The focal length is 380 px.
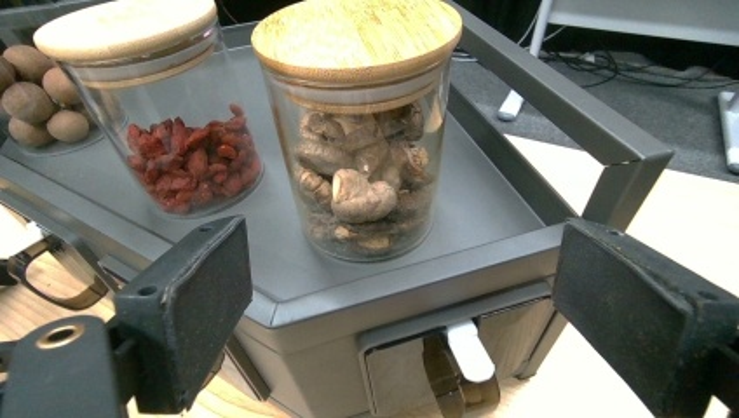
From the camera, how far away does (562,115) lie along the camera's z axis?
0.477ft

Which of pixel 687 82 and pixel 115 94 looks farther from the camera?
pixel 687 82

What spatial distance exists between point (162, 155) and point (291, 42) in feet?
0.292

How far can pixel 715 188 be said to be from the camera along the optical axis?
35.0 centimetres

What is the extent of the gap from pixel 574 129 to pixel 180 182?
0.169m

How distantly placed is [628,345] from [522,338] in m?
0.118

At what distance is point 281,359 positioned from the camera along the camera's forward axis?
142 millimetres

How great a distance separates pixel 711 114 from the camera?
1449 millimetres

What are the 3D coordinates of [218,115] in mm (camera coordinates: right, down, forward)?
(-67, -42, 169)

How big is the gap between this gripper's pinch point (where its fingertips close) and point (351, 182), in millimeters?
32

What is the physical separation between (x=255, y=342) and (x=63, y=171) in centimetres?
17.9

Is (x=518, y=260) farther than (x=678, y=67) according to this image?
No

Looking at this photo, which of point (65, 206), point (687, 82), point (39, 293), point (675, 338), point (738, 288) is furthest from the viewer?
point (687, 82)

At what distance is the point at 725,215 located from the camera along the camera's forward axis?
32.9cm

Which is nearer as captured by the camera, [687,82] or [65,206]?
[65,206]

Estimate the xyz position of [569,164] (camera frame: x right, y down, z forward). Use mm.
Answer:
(206, -45, 388)

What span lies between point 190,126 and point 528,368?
9.02 inches

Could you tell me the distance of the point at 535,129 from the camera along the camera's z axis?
57.24 inches

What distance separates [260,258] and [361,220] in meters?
0.054

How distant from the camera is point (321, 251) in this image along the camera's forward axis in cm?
16.8

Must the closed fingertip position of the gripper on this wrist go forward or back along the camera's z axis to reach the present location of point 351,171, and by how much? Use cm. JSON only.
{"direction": "forward", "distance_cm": 2.0}

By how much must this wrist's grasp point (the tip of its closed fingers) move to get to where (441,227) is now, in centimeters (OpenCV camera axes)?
(2.5, 0.2, 6.3)

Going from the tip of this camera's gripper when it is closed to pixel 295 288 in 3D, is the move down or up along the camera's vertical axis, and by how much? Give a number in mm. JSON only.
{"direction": "down", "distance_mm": 26}

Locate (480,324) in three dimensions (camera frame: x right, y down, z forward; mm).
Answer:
(45, 47, 154)

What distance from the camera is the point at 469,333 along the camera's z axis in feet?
0.496

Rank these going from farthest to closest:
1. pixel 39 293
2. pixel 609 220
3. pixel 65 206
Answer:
1. pixel 39 293
2. pixel 65 206
3. pixel 609 220

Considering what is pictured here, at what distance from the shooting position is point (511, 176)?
190mm
